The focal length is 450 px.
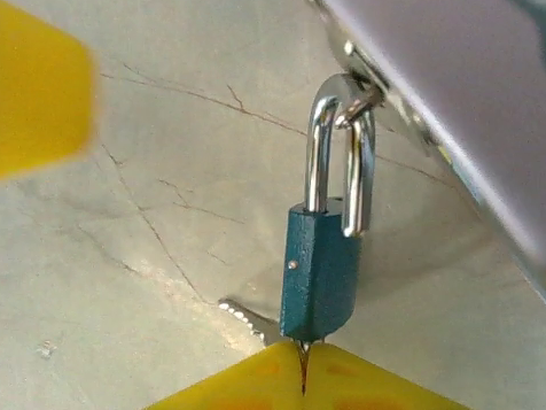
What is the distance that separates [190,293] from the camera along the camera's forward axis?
122 millimetres

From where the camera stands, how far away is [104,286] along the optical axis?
130 mm

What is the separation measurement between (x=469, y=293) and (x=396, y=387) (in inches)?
1.54

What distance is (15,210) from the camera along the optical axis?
0.455 feet

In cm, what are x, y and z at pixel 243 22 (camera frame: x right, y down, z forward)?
(-0.7, -4.6, 11.4)

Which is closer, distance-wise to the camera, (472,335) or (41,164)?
(472,335)

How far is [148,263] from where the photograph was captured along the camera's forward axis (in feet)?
0.412

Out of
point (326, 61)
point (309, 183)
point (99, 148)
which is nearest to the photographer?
point (309, 183)

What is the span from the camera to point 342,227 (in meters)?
0.087

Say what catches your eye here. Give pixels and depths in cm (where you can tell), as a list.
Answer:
- small teal padlock (319, 273): 8.4 cm
- pale blue cartoon tin (531, 72)
- key (304, 347): 8.7 cm

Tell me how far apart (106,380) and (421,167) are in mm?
106

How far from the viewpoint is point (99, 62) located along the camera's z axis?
127 millimetres

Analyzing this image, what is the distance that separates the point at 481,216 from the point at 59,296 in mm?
118

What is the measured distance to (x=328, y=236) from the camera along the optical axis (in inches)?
3.34

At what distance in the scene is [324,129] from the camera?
0.088m

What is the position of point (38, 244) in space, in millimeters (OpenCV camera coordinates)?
(-69, 12, 137)

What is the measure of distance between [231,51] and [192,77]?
13mm

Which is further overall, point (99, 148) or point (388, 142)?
point (99, 148)
